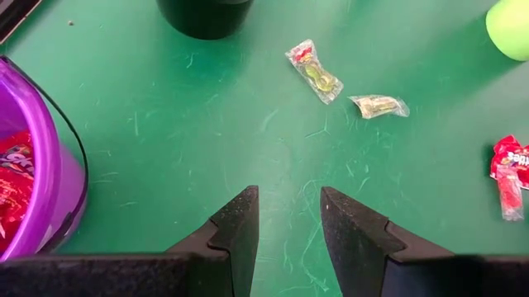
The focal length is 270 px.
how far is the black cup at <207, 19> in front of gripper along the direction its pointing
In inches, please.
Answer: roughly 8.2 in
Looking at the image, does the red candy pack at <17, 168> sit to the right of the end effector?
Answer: no
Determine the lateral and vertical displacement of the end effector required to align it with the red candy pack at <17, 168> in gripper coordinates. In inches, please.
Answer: left 8.3 in, then down 1.2 in
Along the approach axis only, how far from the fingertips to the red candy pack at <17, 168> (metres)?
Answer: roughly 0.098 m
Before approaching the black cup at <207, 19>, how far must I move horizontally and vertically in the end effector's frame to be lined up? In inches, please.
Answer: left 2.9 in, then up 3.5 in
